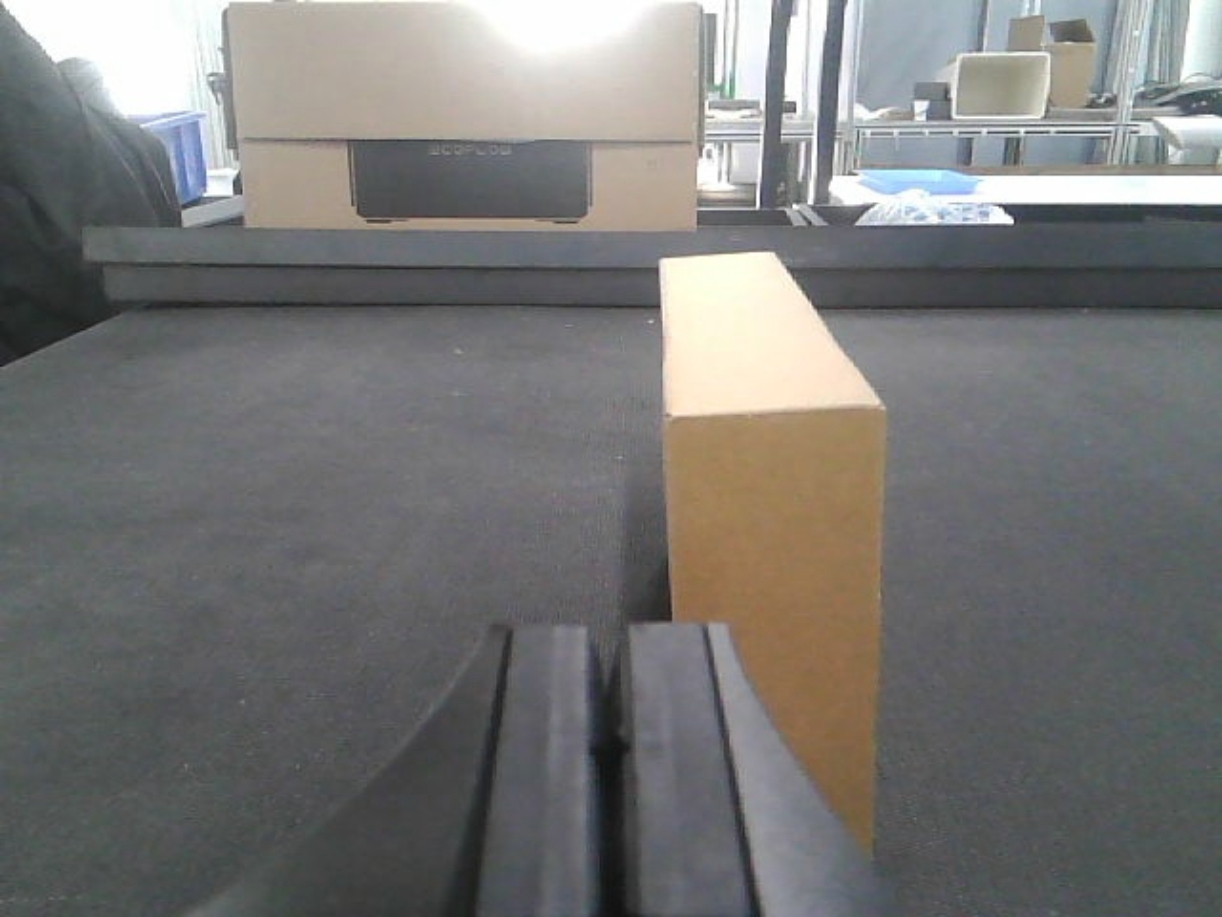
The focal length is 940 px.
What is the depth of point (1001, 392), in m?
0.71
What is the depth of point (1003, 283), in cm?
95.8
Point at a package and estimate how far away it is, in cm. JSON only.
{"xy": [774, 428], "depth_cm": 23.3}
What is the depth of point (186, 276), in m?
1.00
